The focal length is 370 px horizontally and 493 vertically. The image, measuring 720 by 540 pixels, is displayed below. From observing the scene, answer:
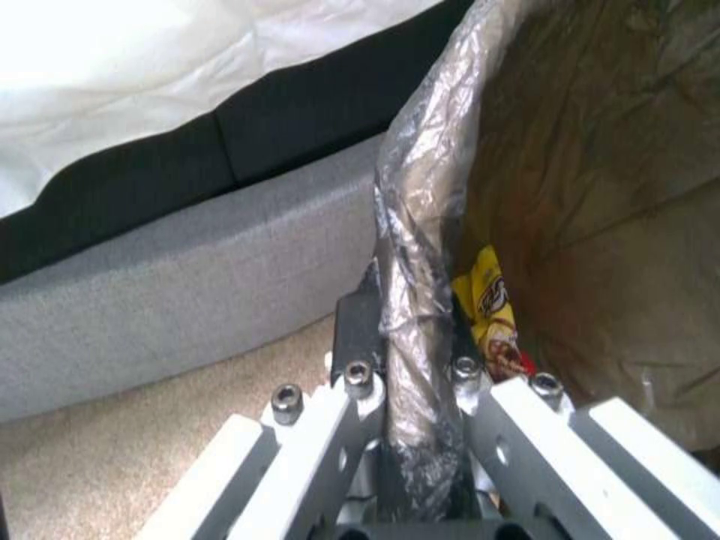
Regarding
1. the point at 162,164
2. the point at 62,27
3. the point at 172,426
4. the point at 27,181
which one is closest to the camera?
the point at 62,27

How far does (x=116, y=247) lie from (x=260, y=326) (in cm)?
19.2

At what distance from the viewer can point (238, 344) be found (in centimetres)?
51.9

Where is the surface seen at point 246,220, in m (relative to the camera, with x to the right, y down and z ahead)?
(-0.127, -0.045, 0.414)

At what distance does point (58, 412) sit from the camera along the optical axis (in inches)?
19.05

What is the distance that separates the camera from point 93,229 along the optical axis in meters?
0.363

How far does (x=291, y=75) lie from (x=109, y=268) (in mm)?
238

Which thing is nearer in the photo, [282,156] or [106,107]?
[106,107]

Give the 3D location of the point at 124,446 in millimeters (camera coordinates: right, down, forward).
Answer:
(-304, 169, 470)

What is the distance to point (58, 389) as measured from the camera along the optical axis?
45.2 cm

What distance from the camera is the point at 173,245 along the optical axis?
1.288 ft

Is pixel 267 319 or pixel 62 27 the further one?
pixel 267 319

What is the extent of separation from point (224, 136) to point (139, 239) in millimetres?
125

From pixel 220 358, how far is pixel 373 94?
0.342m

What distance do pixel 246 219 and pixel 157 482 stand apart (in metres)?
0.275

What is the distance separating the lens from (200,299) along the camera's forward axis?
17.38 inches

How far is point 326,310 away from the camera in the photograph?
0.547 metres

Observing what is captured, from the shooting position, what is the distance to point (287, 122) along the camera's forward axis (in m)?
0.392

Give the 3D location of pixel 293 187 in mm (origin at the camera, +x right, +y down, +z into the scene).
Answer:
(-77, -76, 432)

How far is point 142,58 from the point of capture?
0.805 feet

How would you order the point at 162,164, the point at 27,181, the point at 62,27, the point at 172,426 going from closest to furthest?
the point at 62,27 < the point at 27,181 < the point at 162,164 < the point at 172,426

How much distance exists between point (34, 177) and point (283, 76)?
0.214 metres

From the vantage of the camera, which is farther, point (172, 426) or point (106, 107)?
point (172, 426)
